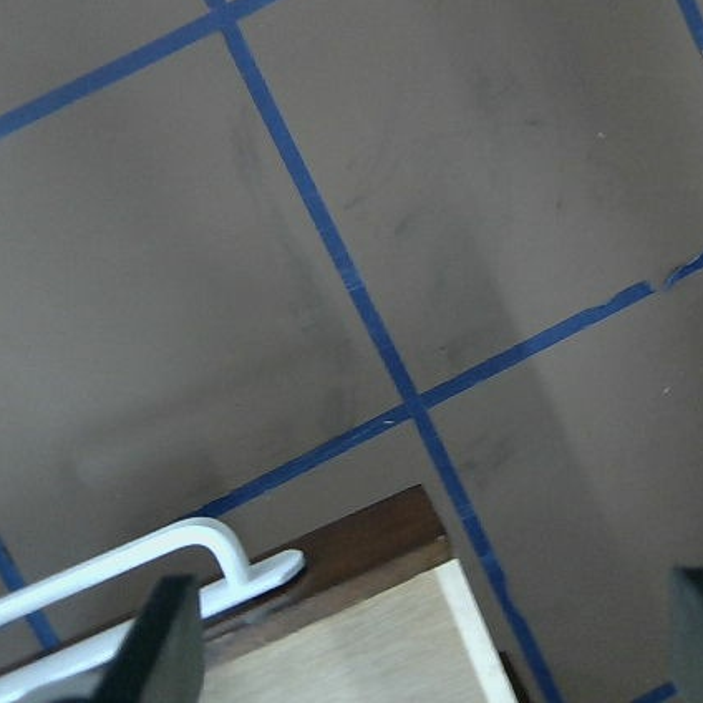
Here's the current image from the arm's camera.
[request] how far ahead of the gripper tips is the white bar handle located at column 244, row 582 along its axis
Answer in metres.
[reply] About 0.128 m.
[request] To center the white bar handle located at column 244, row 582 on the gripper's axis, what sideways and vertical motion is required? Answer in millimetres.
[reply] Move 61 mm left and 59 mm down.
